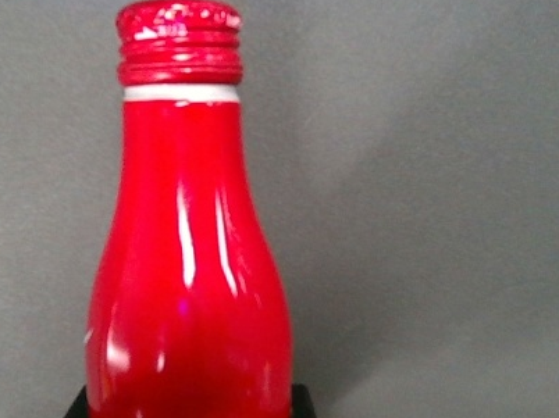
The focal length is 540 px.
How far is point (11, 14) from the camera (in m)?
0.141
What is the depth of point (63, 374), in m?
0.159
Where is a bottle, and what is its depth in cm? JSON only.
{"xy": [189, 352], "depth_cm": 10.2}
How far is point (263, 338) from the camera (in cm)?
10.8
